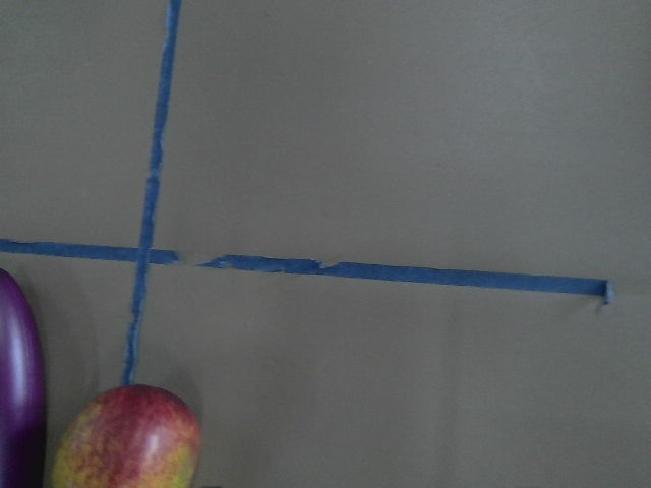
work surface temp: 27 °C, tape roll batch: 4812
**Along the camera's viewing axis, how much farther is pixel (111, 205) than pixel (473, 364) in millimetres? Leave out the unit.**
52

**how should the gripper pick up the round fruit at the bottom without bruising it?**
Gently, with a light grip around its sides

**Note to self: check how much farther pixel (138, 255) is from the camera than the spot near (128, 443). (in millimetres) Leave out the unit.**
68

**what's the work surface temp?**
27 °C

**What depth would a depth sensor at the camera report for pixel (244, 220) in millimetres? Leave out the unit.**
330

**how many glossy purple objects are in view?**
Just one

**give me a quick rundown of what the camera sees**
A plain grey-brown surface has two strips of blue tape crossing on the left side, with the horizontal one torn in places. A red and yellow fruit, probably a mango, sits at the bottom left. Next to it, a shiny purple object that looks like an eggplant is cut off by the left edge.

